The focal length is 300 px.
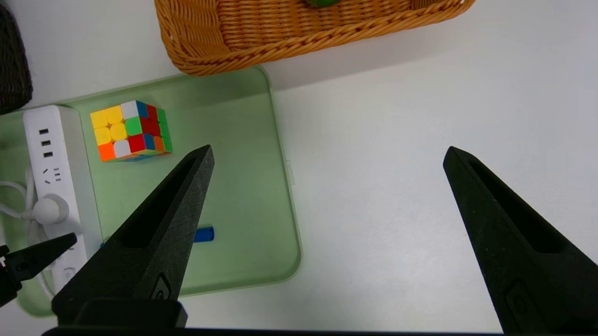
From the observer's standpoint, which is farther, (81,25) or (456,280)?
(81,25)

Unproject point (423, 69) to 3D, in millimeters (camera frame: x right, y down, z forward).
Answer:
(143, -118, 353)

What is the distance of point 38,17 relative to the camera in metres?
0.394

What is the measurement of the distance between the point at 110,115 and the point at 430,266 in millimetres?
399

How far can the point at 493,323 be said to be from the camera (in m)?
0.347

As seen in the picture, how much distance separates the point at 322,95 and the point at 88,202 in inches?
12.65

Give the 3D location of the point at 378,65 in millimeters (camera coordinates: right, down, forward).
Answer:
(91, -124, 358)

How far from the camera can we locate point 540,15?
1.119 ft

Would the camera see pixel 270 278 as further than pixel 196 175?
Yes

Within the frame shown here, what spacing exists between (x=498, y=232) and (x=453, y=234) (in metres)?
0.301

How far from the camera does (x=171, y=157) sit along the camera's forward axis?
380 mm

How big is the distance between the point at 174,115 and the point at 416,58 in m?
0.302

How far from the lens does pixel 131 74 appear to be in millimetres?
384

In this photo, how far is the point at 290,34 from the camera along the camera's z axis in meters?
0.351

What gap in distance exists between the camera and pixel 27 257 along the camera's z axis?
278 millimetres

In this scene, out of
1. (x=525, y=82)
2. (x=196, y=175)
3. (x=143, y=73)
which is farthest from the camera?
(x=143, y=73)

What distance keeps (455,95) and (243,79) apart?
25.2cm

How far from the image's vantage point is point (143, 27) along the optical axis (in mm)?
383

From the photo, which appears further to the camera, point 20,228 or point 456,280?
point 20,228

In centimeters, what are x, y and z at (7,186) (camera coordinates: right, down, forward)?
(-39.1, 2.2, 40.0)

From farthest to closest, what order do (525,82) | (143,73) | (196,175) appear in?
(143,73) → (525,82) → (196,175)

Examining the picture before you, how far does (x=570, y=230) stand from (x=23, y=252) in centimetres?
56.3

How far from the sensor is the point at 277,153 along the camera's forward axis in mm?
368
